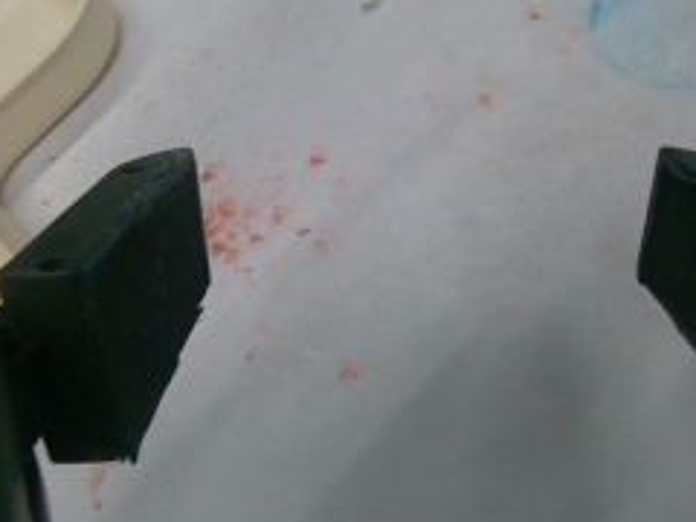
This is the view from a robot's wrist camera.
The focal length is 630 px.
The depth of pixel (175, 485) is 14cm.
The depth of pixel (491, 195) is 14cm.
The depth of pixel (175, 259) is 10cm.
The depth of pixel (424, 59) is 17cm.
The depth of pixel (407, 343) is 13cm.
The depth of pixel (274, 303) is 15cm.
